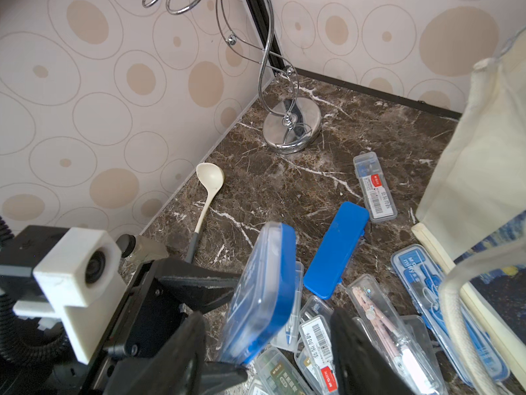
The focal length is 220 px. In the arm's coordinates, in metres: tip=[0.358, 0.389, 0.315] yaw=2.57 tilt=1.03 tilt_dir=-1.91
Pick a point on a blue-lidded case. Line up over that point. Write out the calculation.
Blue-lidded case: at (262, 301)
Spot straight below the gripper: (267, 321)
Gap right in the image: about 0.000 m
Gap up in the image: about 0.006 m
Image right, in the arm's axes = (cos(yaw), sin(yaw)) = (cos(2.57), sin(2.57)) = (-0.841, 0.541)
Image up, in the arm's axes = (-sin(yaw), cos(yaw)) = (-0.541, -0.841)
Move = gap right * image right + gap up * image up = 0.000 * (-0.841, 0.541) + 0.006 * (-0.541, -0.841) = (-0.003, -0.005) m
New position = tip + move = (0.358, 0.389) + (-0.003, -0.005) = (0.355, 0.384) m
Length of the move = sqrt((-0.003)^2 + (-0.005)^2) = 0.006 m
Lined up before moving (within 0.02 m)? 0.006 < 0.02, so yes
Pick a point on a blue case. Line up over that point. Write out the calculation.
Blue case: at (341, 238)
Spot straight below the gripper: (267, 321)
Gap right in the image: about 0.025 m
Gap up in the image: about 0.126 m
Image right, in the arm's axes = (cos(yaw), sin(yaw)) = (cos(2.57), sin(2.57)) = (-0.841, 0.541)
Image up, in the arm's axes = (-sin(yaw), cos(yaw)) = (-0.541, -0.841)
Move = gap right * image right + gap up * image up = 0.025 * (-0.841, 0.541) + 0.126 * (-0.541, -0.841) = (-0.089, -0.092) m
New position = tip + move = (0.358, 0.389) + (-0.089, -0.092) = (0.269, 0.297) m
Length of the move = sqrt((-0.089)^2 + (-0.092)^2) = 0.128 m
Lined up before moving (within 0.02 m)? 0.128 >= 0.02, so no
